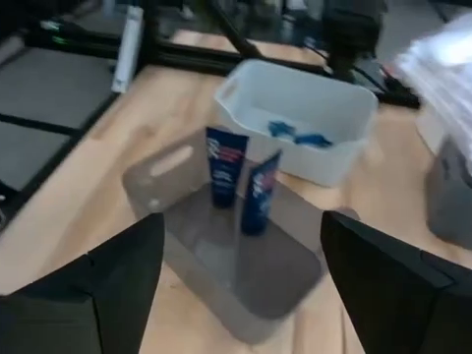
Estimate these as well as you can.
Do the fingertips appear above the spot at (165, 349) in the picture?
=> yes
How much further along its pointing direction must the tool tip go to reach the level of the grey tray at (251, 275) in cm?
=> 16.9
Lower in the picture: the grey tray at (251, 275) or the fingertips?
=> the grey tray at (251, 275)
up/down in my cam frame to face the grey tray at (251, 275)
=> down
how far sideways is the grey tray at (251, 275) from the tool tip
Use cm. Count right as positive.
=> 2.1
